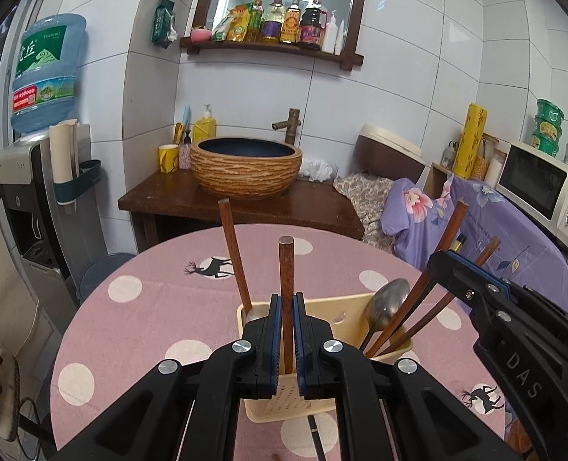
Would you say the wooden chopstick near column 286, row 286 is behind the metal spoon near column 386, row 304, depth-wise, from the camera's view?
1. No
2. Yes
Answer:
1.
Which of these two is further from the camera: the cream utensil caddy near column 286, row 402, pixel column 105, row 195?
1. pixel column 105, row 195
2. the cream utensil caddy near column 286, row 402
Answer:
1.
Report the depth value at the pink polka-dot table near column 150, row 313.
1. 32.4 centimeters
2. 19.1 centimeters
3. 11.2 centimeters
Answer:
1.
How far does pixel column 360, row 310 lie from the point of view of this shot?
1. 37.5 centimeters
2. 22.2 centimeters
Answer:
2.
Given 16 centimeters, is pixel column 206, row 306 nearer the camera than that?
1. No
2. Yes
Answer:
1.
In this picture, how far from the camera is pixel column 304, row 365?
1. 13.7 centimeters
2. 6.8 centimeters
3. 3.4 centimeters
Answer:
2.
